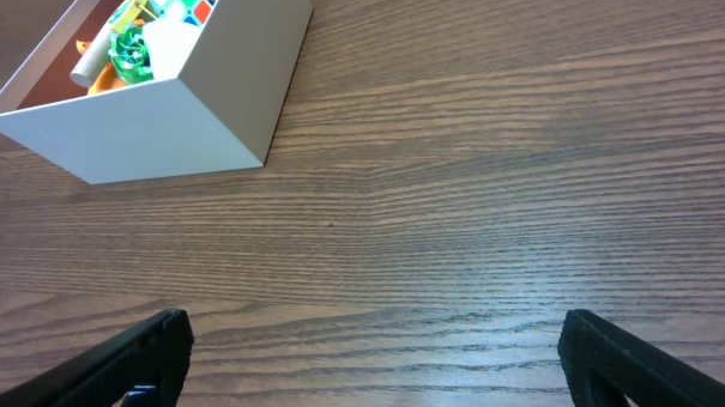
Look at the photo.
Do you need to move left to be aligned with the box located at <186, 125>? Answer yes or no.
yes

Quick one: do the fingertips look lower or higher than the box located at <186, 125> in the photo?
The fingertips are lower in the photo.

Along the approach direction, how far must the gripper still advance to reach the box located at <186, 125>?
Close to 17.5 cm.

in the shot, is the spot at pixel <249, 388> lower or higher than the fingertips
In the shot, the spot at pixel <249, 388> appears lower than the fingertips.

